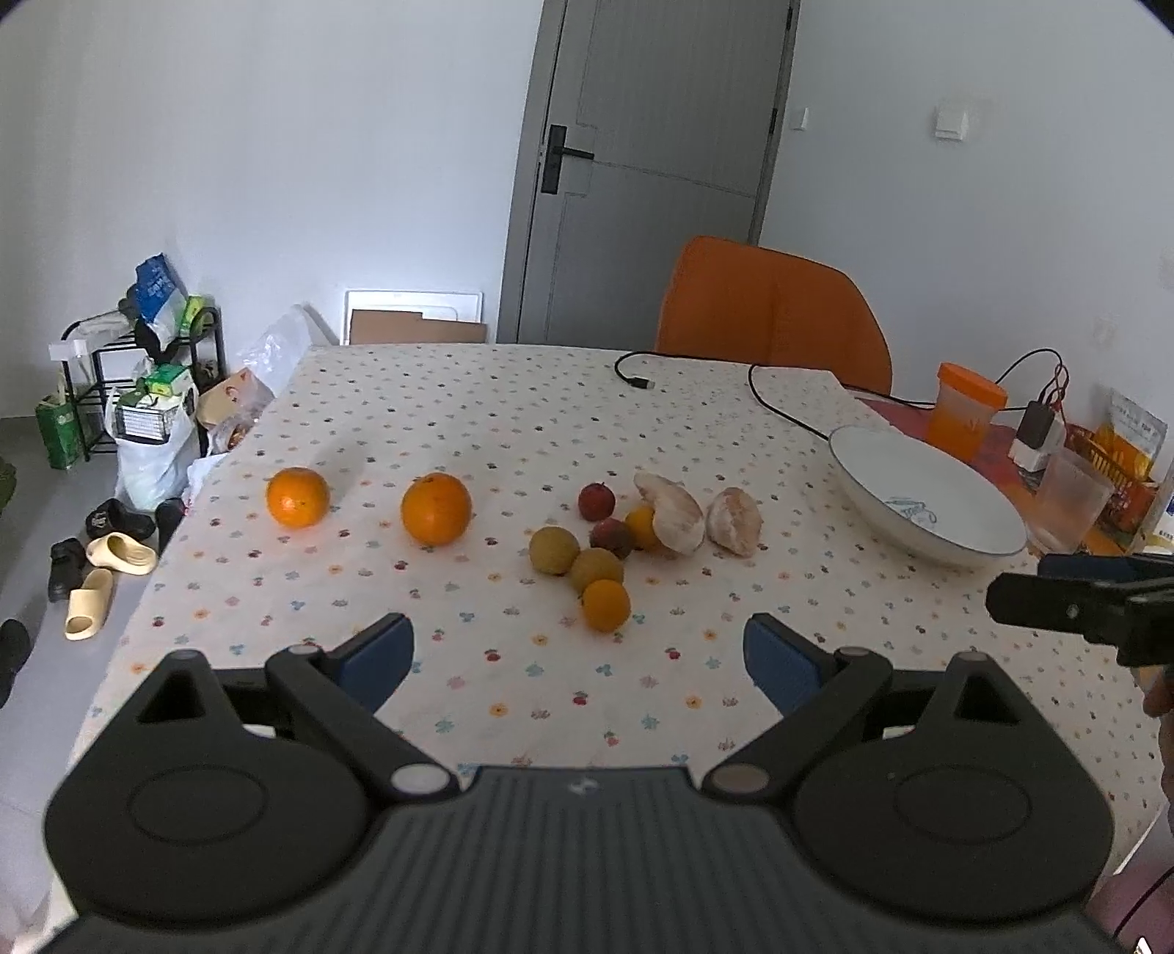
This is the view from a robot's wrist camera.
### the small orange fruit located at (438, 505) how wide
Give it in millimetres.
41 mm

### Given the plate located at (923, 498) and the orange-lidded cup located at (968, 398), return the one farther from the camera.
The orange-lidded cup

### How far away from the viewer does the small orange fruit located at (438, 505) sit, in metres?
0.298 m

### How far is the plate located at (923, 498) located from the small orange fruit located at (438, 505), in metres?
0.433 m

